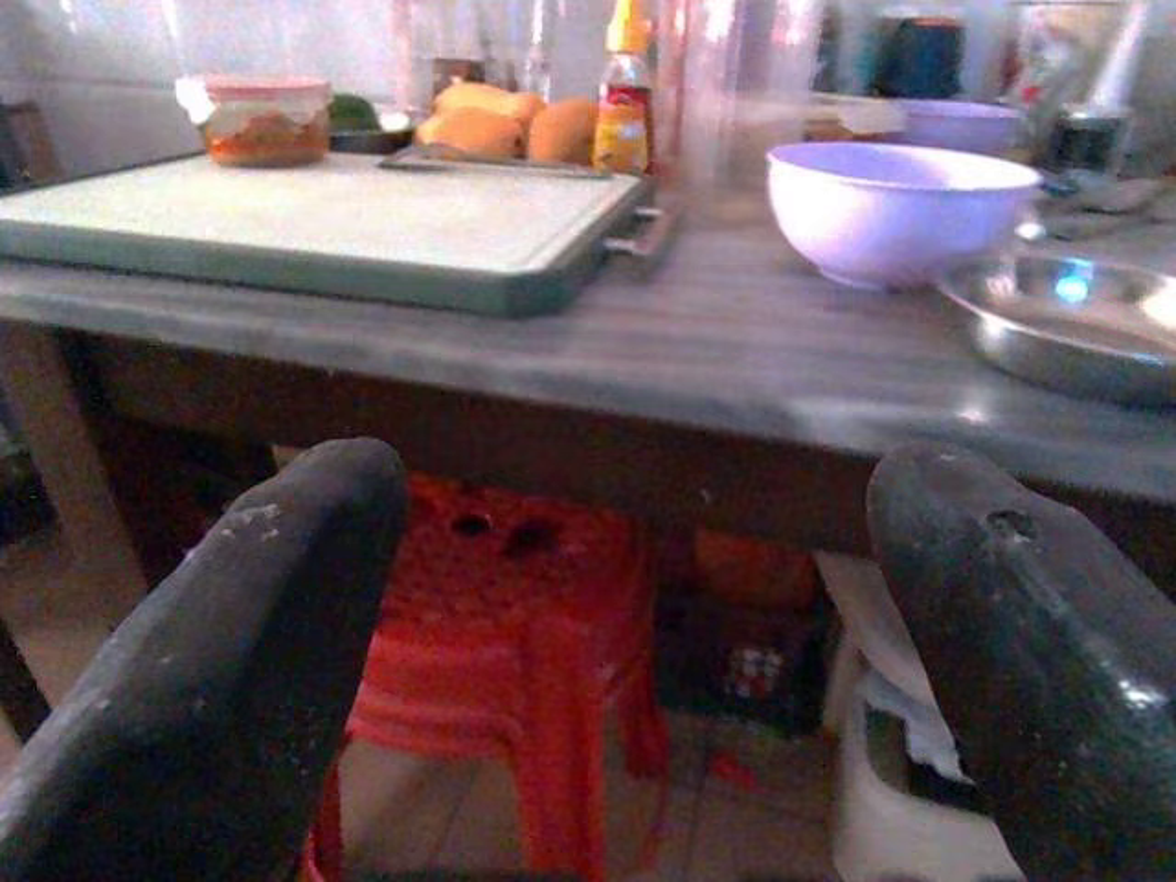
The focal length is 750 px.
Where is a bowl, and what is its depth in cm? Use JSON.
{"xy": [884, 215], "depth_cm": 38.0}
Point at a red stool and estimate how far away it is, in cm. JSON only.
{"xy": [517, 625], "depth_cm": 57.5}
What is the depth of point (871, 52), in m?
0.755
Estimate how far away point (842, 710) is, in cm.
88.1
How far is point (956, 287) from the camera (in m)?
0.380
